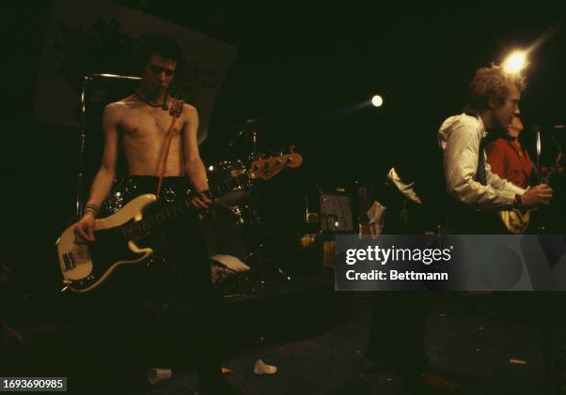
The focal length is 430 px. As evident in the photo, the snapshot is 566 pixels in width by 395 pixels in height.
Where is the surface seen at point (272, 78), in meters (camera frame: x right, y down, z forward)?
(-0.16, -1.78, 6.44)

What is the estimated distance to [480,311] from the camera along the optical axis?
15.9 feet

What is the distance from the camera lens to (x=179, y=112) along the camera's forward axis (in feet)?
8.45

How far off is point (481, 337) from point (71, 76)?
449 centimetres

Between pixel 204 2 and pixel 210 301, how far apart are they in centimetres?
433

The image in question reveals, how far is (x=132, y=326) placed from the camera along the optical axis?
113 inches

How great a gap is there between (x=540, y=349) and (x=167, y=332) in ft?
9.31

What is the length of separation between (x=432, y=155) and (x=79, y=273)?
2.14 m

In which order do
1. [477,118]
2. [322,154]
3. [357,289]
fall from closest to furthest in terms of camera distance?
[477,118] < [357,289] < [322,154]

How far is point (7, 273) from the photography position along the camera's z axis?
344 cm

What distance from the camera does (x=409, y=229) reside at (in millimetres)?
2589

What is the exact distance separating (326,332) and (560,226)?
8.81 feet

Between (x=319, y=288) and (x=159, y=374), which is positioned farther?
(x=319, y=288)

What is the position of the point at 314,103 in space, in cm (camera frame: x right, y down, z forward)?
(54, -161, 739)

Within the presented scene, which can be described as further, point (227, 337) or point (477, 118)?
point (227, 337)

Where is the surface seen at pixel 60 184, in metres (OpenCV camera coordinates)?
(-2.30, -0.14, 4.48)

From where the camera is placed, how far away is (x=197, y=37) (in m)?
5.12

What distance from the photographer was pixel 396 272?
4229 mm

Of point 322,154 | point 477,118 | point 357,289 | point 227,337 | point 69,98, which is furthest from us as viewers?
point 322,154

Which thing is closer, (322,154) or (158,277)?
(158,277)

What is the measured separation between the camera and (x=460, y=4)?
20.7 feet

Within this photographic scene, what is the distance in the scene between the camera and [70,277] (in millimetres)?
2513

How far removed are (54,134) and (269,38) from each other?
3.22m
